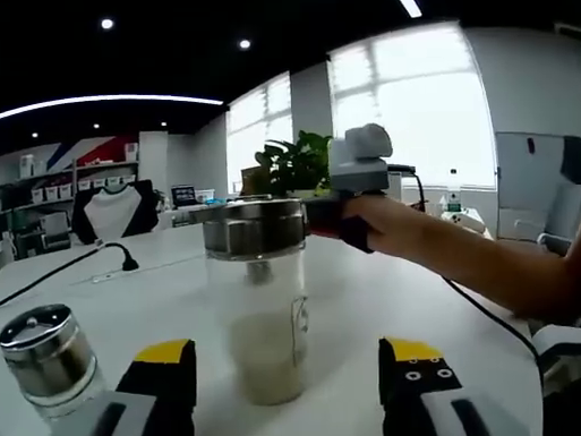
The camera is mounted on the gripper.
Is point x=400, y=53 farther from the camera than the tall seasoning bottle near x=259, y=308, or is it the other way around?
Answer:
point x=400, y=53
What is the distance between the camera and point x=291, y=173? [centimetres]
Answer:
89.9 cm
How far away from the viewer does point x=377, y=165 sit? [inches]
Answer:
9.1 in
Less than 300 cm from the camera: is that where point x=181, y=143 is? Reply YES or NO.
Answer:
NO
